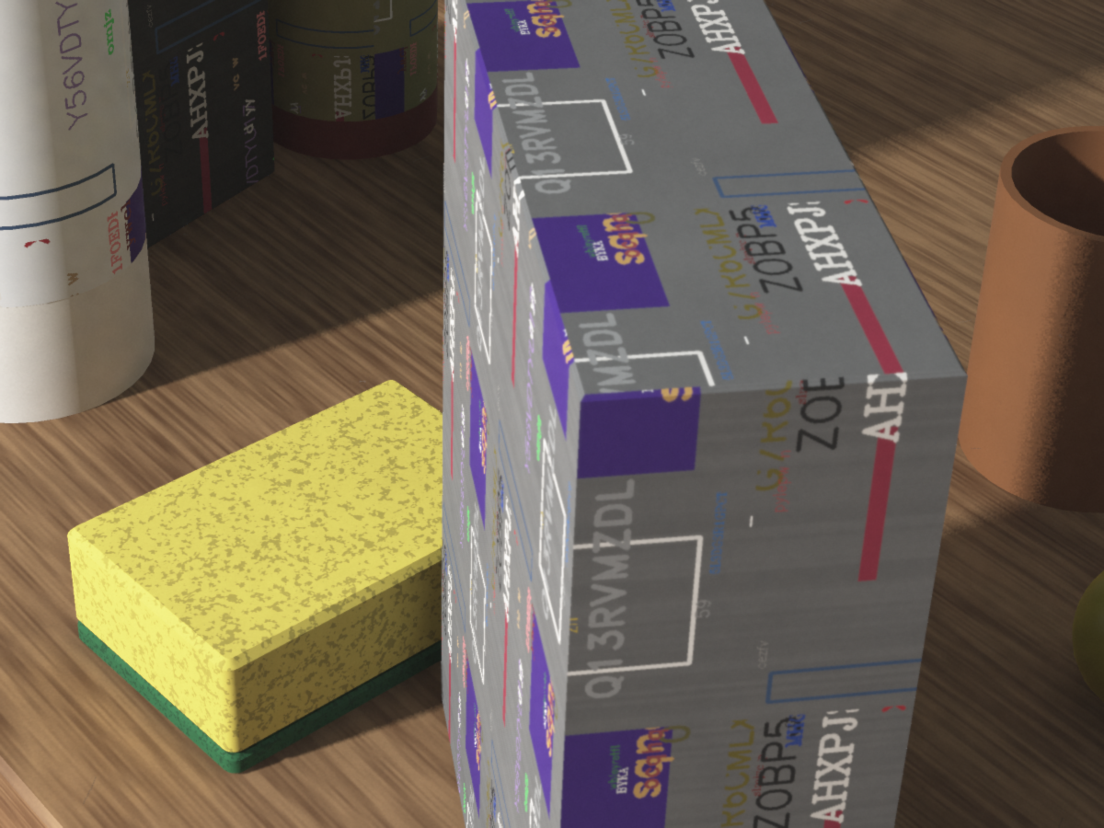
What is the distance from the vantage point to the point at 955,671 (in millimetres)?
603

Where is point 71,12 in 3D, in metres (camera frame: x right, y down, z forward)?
(-0.127, -0.106, 0.616)

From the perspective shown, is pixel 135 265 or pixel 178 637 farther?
pixel 135 265

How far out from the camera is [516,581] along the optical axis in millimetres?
428

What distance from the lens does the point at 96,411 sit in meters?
0.685

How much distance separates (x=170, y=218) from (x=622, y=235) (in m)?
0.407

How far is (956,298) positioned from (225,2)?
25.3 cm

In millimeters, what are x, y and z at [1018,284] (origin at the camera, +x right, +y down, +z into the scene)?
(127, -35, 634)

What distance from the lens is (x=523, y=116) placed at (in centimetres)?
41.3

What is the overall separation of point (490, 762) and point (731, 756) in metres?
0.108

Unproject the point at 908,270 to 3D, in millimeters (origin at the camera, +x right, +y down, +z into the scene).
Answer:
(57, -23, 375)

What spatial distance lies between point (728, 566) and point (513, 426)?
6.5cm

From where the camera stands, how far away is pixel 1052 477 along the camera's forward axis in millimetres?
656

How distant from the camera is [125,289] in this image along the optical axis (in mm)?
677

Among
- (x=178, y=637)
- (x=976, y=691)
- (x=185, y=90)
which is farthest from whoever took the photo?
(x=185, y=90)

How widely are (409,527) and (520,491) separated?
0.175 meters

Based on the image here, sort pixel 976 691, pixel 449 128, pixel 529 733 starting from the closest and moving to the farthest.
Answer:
pixel 529 733
pixel 449 128
pixel 976 691

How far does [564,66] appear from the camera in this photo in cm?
43.0

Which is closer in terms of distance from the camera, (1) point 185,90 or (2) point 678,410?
(2) point 678,410

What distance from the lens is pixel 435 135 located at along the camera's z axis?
82.8cm

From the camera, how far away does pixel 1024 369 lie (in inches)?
25.34

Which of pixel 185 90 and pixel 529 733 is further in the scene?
pixel 185 90

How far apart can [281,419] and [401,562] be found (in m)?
0.122
